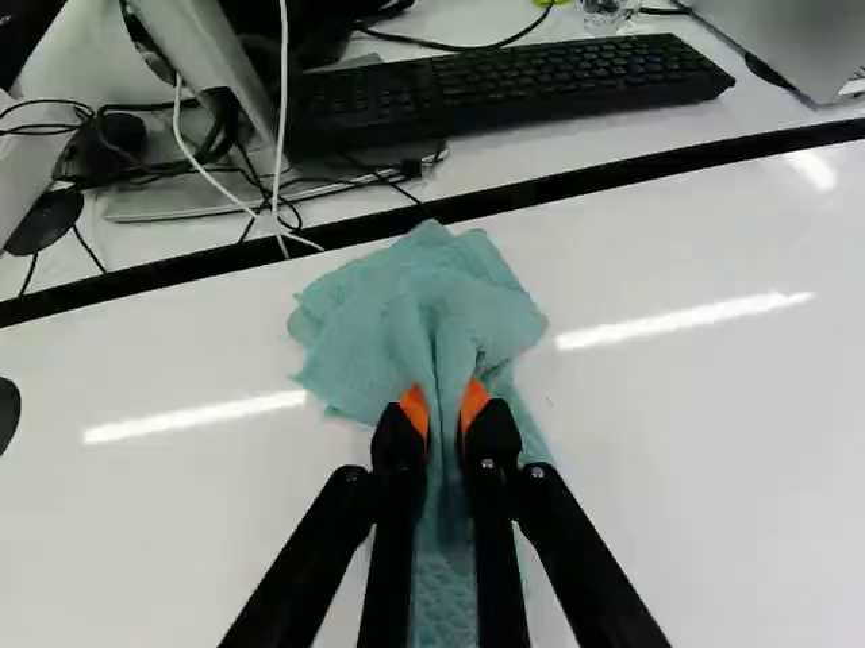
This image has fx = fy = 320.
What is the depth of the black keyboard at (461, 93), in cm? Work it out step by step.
Physical size ≈ 43.0 cm
Edge pixels: (288, 118), (708, 58)
Apparent size = √((708 - 288)² + (118 - 58)²) = 424 px
Depth = focal length × physical size / apparent size = 320 × 43.0 / 424 = 32.5 cm
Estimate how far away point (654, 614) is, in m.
0.167
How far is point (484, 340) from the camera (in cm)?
18.9
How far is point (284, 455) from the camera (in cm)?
21.5
